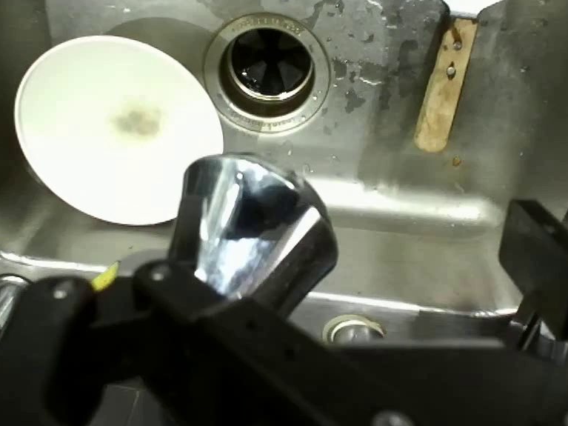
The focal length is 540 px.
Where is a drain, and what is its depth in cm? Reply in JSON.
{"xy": [266, 57], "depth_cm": 49.9}
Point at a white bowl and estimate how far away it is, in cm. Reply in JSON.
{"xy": [118, 124], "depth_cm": 48.8}
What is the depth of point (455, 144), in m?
0.494
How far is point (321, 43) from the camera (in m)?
0.469
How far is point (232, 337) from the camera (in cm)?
8.8
